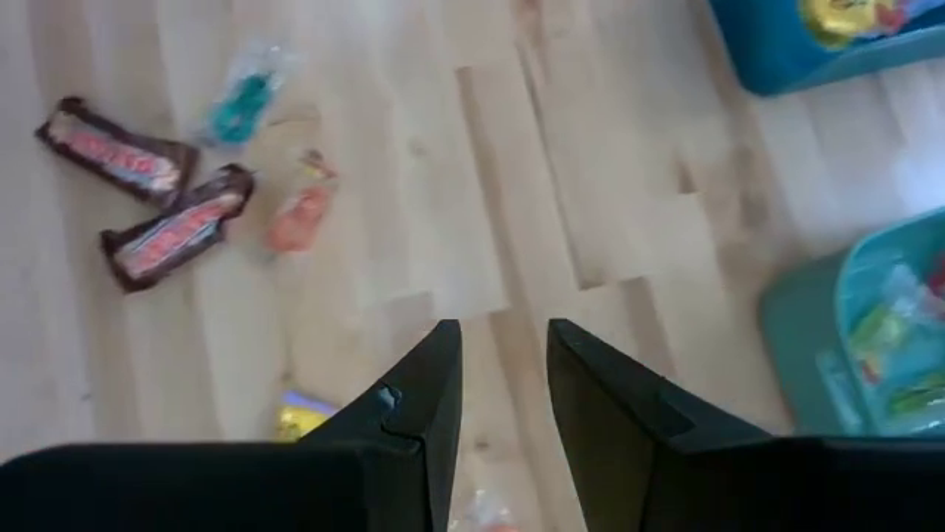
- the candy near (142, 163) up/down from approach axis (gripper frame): Up: 14 millimeters
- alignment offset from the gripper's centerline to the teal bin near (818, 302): Right: 159 millimeters / down: 43 millimeters
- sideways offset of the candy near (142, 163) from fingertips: Left: 197 millimeters
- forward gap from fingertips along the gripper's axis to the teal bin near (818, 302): 115 millimeters
